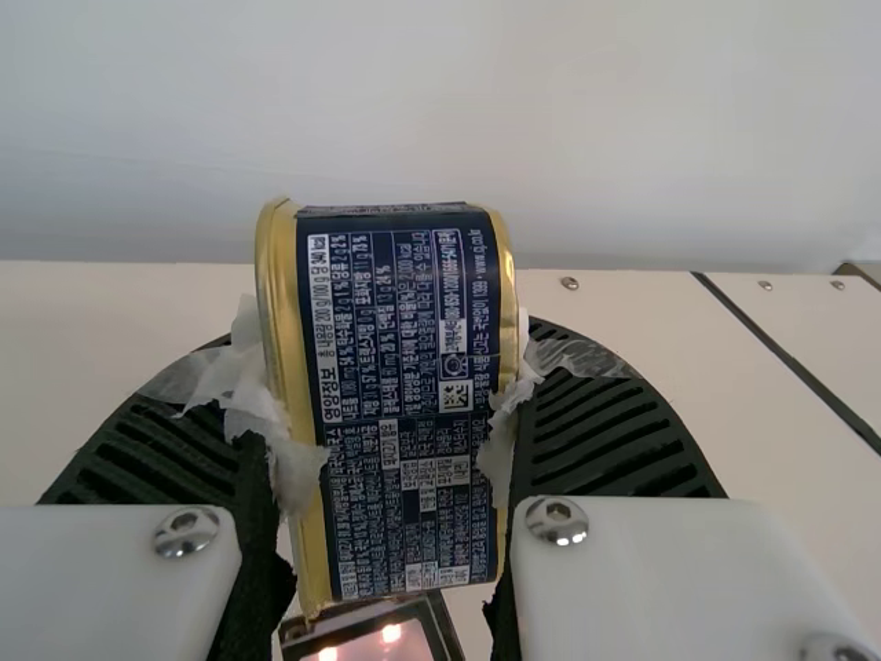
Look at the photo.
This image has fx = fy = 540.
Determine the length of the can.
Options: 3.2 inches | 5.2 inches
3.2 inches
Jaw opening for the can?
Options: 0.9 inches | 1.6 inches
1.6 inches
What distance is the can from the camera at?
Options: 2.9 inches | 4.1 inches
4.1 inches
